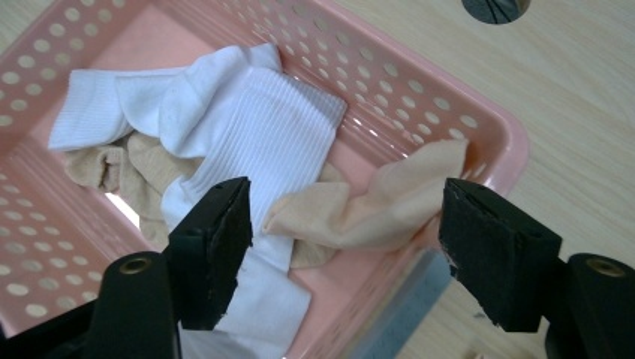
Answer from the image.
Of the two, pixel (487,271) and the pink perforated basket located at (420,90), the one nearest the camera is pixel (487,271).
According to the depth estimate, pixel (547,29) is 9.2 inches from the camera.
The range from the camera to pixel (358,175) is 8.7 inches.
